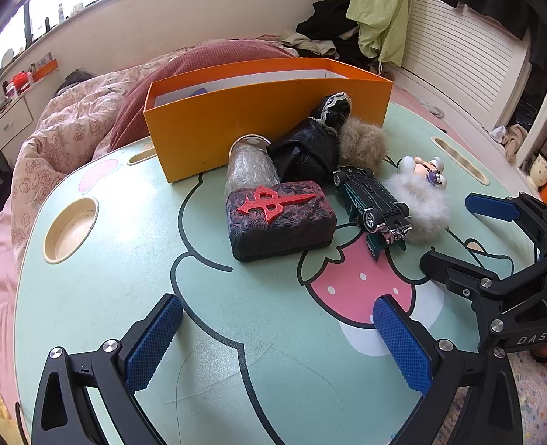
<question>How far away does the spot at pixel [361, 205] sit from the point where this was shot?
A) 7 centimetres B) 49 centimetres C) 13 centimetres D) 25 centimetres</question>
<answer>C</answer>
<question>What's the distance from my viewpoint to the spot at pixel [411, 372]?
A) 4 centimetres B) 9 centimetres C) 12 centimetres D) 6 centimetres</question>
<answer>D</answer>
<question>Can you tell how far the spot at pixel [294, 389] is from the camera?
A) 17 centimetres B) 8 centimetres</question>
<answer>B</answer>
<question>Is it more than 31 centimetres from the camera to the spot at pixel [139, 265]?
A) Yes B) No</question>
<answer>B</answer>
<question>In three-dimensional space, how far apart are the spot at pixel [294, 389] and the spot at pixel [411, 372]?
A) 11 centimetres B) 5 centimetres C) 8 centimetres</question>
<answer>B</answer>
<question>Where along the depth axis is the spot at pixel [96, 153], counting from the camera?
A) 37 centimetres B) 23 centimetres</question>
<answer>A</answer>
<question>which is deeper the spot at pixel [241, 206] or the spot at pixel [292, 90]
A) the spot at pixel [241, 206] B) the spot at pixel [292, 90]</question>
<answer>B</answer>
